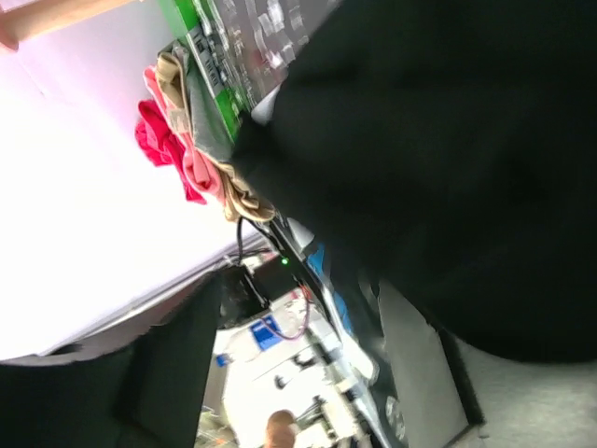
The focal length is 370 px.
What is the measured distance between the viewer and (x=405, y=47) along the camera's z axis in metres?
0.105

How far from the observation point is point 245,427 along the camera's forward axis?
287.4 centimetres

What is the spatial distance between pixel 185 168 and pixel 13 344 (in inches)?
28.18

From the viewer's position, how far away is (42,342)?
2.817 feet

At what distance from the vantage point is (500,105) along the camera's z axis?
3.36 inches

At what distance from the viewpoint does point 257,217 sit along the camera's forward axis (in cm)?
49.6

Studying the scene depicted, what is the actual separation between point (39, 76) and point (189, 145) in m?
0.279

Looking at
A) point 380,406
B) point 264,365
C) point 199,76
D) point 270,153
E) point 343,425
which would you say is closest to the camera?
point 270,153

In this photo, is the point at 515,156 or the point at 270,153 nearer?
the point at 515,156

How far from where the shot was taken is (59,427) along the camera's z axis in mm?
55

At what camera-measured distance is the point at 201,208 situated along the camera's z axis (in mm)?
832

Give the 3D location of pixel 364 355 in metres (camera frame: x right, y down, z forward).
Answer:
(0.035, 0.071, 0.205)

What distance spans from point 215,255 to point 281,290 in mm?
431

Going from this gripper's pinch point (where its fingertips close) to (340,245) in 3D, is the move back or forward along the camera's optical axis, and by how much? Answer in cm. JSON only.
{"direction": "back", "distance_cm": 1.9}

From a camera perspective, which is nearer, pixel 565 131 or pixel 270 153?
pixel 565 131

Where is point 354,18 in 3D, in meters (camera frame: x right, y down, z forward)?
(0.017, -0.069, 0.119)

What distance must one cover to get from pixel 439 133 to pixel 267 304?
48.2cm

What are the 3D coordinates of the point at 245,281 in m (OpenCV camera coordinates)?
(-0.084, 0.079, 0.541)

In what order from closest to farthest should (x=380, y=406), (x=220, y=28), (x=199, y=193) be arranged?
1. (x=380, y=406)
2. (x=220, y=28)
3. (x=199, y=193)

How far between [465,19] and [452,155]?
0.033 m

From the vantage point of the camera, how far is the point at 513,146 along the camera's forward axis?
86 millimetres

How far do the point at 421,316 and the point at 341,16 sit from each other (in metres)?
0.102

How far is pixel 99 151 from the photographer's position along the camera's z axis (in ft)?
2.104

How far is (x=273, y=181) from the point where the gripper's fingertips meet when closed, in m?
0.042

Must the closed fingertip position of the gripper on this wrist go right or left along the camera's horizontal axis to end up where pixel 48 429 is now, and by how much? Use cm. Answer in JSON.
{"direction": "left", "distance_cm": 3.6}

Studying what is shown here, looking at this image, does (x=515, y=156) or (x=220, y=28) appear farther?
(x=220, y=28)

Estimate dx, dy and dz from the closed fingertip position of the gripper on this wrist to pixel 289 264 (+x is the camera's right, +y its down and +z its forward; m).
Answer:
(-0.018, 0.037, 0.421)
